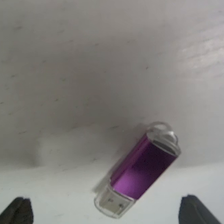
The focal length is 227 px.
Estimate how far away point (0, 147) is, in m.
0.11
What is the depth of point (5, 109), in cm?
9.8
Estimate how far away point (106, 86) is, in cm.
9.3
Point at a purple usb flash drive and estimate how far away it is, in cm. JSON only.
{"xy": [137, 170], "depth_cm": 10.4}
